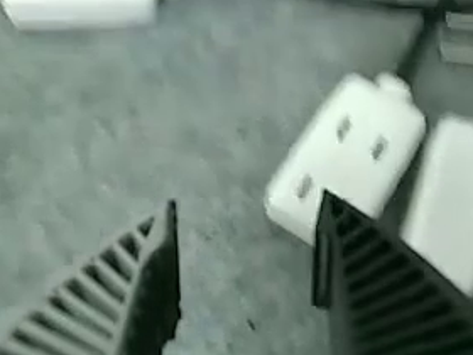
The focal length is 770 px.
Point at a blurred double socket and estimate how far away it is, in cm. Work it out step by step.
Pixel: (347, 154)
Endpoints: (298, 237), (402, 81)
Span in pixels = sqrt((402 - 298)^2 + (237 - 81)^2) = 187 px
Physical span: about 5.2 cm
Depth = focal length * physical span / span in pixels = 770 * 5.2 / 187 = 21.4 cm
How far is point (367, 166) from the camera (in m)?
0.204
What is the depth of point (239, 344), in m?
0.200
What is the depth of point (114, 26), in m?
0.232
